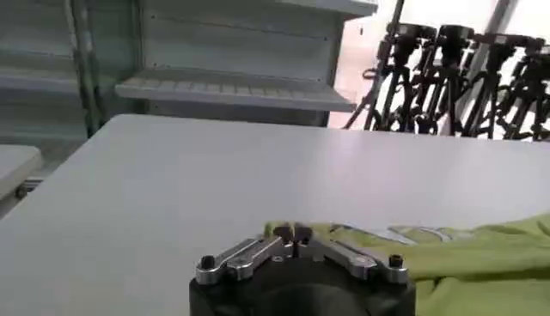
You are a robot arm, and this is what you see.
Pixel x=385, y=116 sits deeper in the scene than pixel x=531, y=241, by 95.1 cm.
From where the picture was taken, pixel x=22, y=169 is about 36.4 cm away.
Between pixel x=460, y=178 and pixel x=406, y=96, the lens is nearest to pixel x=460, y=178.
The range from the camera to pixel x=35, y=252 is 25.1 cm.
Relative to the camera, pixel x=149, y=62 sits at a depth of 128.1 cm.
